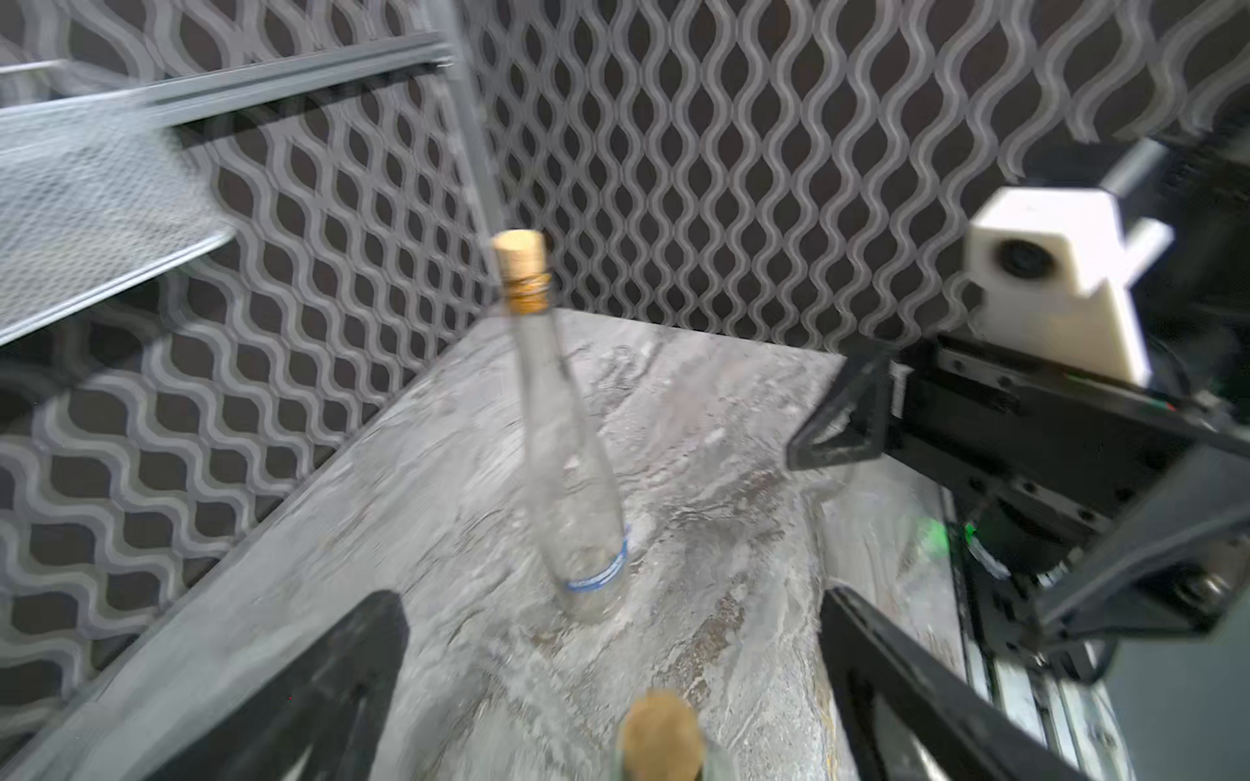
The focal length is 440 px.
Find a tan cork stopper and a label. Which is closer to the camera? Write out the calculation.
Tan cork stopper: pixel (661, 739), depth ≈ 11.8 cm
Label: pixel (596, 581), depth ≈ 35.4 cm
Comparison: 11.8 < 35.4
Answer: tan cork stopper
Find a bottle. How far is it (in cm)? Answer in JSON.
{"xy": [570, 483], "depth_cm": 30.0}
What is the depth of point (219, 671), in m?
0.40
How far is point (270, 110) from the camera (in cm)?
50.0
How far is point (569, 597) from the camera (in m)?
0.37
